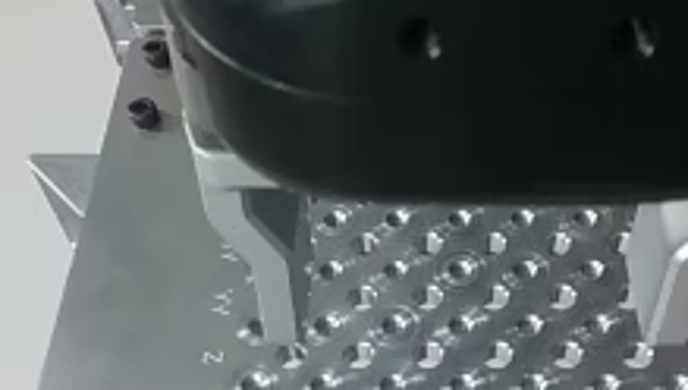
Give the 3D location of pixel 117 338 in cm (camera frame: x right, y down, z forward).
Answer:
(-6.7, 4.3, 28.6)

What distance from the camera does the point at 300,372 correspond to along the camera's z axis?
0.273 m

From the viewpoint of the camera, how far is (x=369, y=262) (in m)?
0.295

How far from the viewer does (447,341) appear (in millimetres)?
275

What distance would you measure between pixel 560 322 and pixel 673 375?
0.035 m

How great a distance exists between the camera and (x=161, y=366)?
27.8 centimetres

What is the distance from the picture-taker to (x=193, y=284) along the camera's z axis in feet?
0.971

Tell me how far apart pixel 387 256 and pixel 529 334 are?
0.051 m

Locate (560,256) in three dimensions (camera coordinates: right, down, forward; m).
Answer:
(0.067, 0.019, 0.290)

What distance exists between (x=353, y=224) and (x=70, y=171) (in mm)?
114

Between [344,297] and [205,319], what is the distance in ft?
0.137

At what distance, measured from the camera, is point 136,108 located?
0.344 metres

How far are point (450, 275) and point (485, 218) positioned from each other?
0.080 ft

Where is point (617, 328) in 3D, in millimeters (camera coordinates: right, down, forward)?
(80, 39, 273)

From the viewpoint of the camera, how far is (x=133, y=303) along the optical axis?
294mm

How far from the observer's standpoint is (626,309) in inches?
10.86

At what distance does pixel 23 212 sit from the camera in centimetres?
51.4
